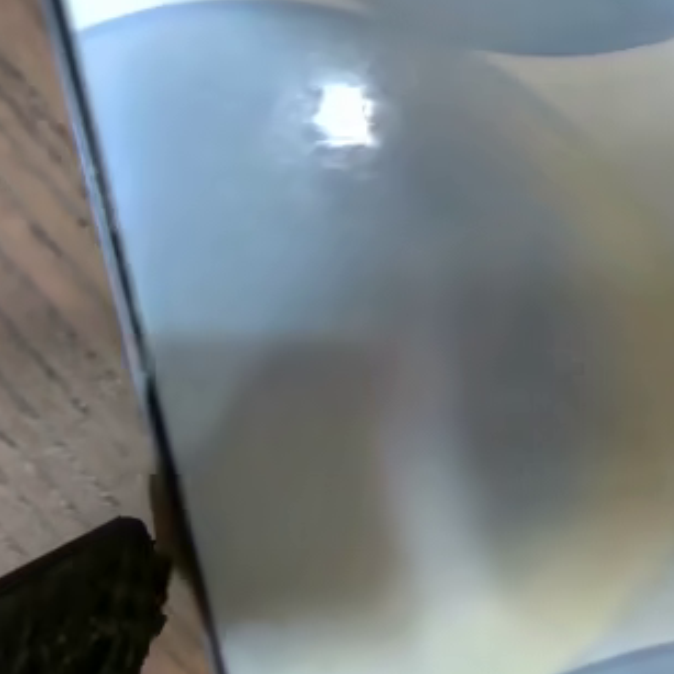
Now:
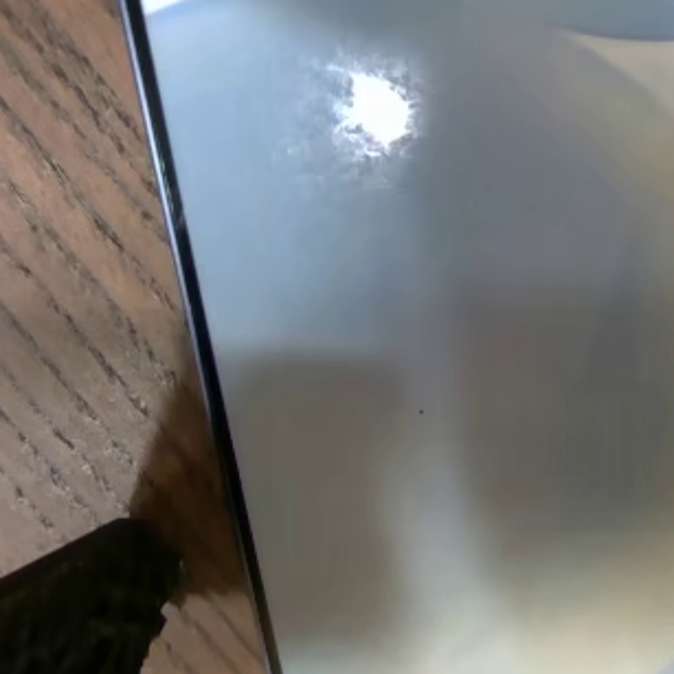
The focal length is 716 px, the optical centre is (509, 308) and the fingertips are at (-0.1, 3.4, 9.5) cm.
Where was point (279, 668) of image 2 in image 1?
[221, 655]
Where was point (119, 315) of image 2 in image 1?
[59, 318]
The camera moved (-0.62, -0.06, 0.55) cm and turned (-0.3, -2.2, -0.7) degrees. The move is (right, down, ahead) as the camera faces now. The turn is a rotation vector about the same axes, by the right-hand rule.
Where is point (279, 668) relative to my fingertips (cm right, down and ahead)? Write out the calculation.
Same point in image 1: (221, 655)
Lens distortion: small
Corrected for the turn = (221, 655) rotated by (0.3, 2.2, 0.7) degrees = (249, 642)
Disparity in x = 249 - 279 = -30 px
Pixels from centre = 249 - 509 = -260 px
Depth = (focal length * move right - pixels from centre * move ahead) / disparity = (716 * (-0.62) - (-260) * 0.55) / (-30) = (-443.92 - (-143)) / (-30) = -300.92 / (-30) = 10.0 cm
Right of the camera = (x - centre x) * depth / focal length = (279 - 509) * 10.0 / 716 = -3.2 cm
Down from the camera = (y - centre y) * depth / focal length = (668 - 308) * 10.0 / 716 = 5.0 cm
From the fingertips = (right, down, depth) - fingertips = (-3.2, 5.0, 10.0) - (-0.1, 3.4, 9.5) = (-3.1, 1.6, 0.5) cm
If I closed now, would that point be between the fingertips? maybe
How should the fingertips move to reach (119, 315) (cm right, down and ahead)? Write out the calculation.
Same point in image 1: (59, 318)
Lens distortion: small
Corrected for the turn = (59, 318) rotated by (0.3, 2.2, 0.7) degrees = (96, 309)
Disparity in x = 96 - 119 = -23 px
Pixels from centre = 96 - 509 = -413 px
Depth = (focal length * move right - pixels from centre * move ahead) / disparity = (716 * (-0.62) - (-413) * 0.55) / (-23) = (-443.92 - (-227.15)) / (-23) = -216.77 / (-23) = 9.4 cm
Right of the camera = (x - centre x) * depth / focal length = (119 - 509) * 9.4 / 716 = -5.1 cm
Down from the camera = (y - centre y) * depth / focal length = (315 - 308) * 9.4 / 716 = 0.1 cm
From the fingertips = (right, down, depth) - fingertips = (-5.1, 0.1, 9.4) - (-0.1, 3.4, 9.5) = (-5.0, -3.3, -0.1) cm
If I closed now, would that point be between the fingertips? no
